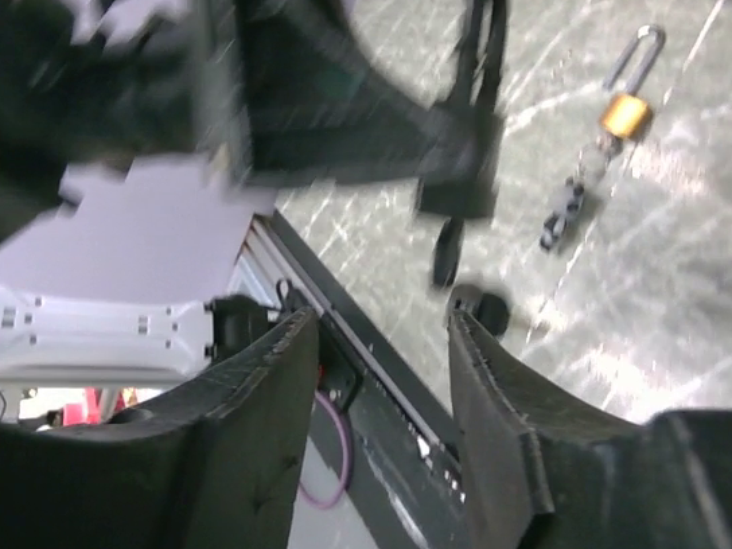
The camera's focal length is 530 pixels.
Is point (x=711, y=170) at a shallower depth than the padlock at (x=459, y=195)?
no
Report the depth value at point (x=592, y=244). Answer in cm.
I'd estimate 38.6 cm.
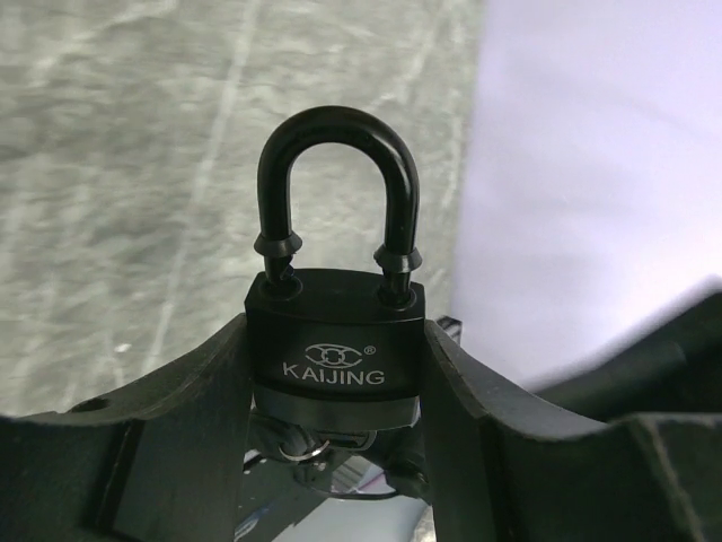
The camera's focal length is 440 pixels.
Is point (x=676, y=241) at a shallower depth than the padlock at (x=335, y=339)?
no
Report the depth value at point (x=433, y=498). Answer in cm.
I'd estimate 11.5 cm.
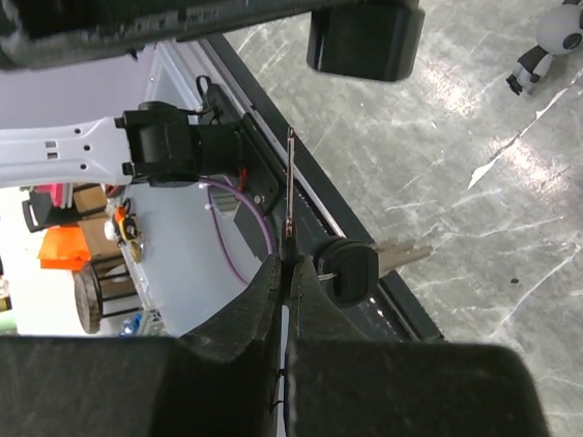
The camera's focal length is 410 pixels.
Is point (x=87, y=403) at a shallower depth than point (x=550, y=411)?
yes
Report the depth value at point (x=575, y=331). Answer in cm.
I'd estimate 25.6 cm.
